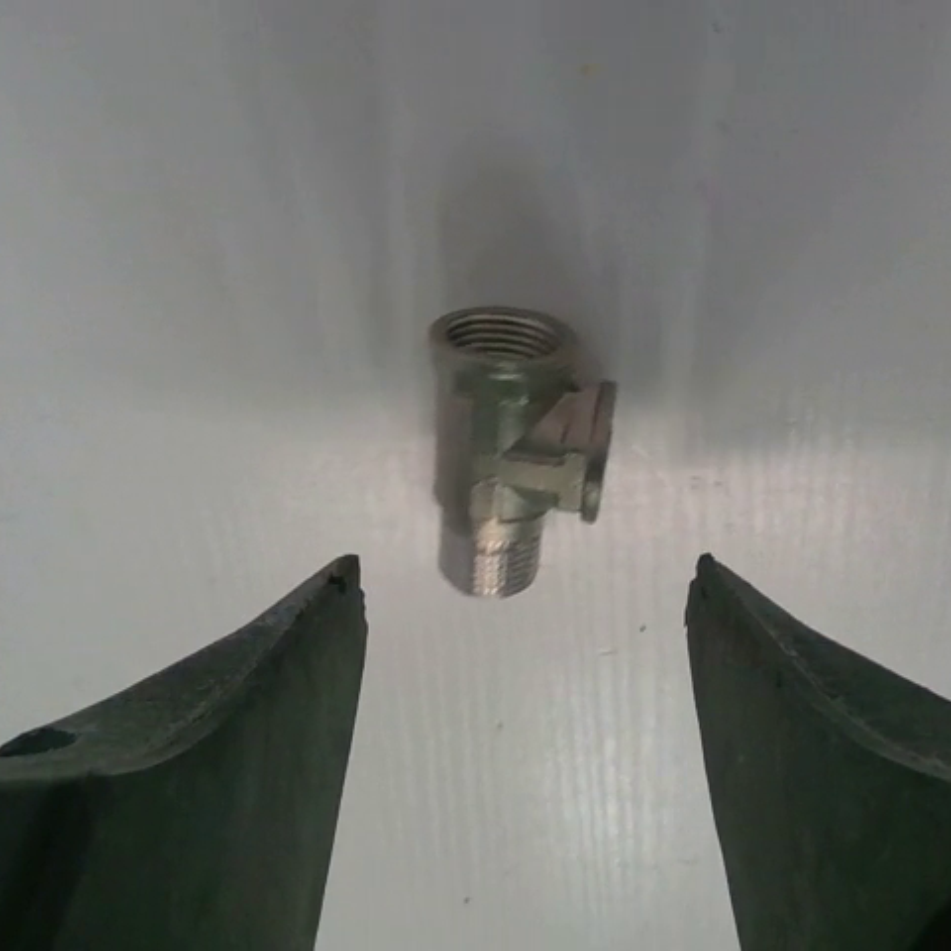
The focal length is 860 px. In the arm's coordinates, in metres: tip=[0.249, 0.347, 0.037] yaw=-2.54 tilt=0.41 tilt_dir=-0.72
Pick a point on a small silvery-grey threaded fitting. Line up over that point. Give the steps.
Small silvery-grey threaded fitting: at (518, 446)
Where the gripper would land: (532, 542)
Offset right in the image: about -0.002 m
Offset up in the image: about 0.021 m
Image right, in the arm's axes = (cos(yaw), sin(yaw)) = (cos(-2.54), sin(-2.54)) = (-0.824, -0.566)
Image up, in the arm's axes = (-sin(yaw), cos(yaw)) = (0.566, -0.824)
Move = offset right * image right + offset up * image up = -0.002 * (-0.824, -0.566) + 0.021 * (0.566, -0.824) = (0.014, -0.016) m
Goal = tip + move = (0.249, 0.347) + (0.014, -0.016) = (0.263, 0.331) m
Length of the move = sqrt(0.014^2 + (-0.016)^2) = 0.021 m
Lined up before the move (within 0.02 m)? 0.021 >= 0.02, so no
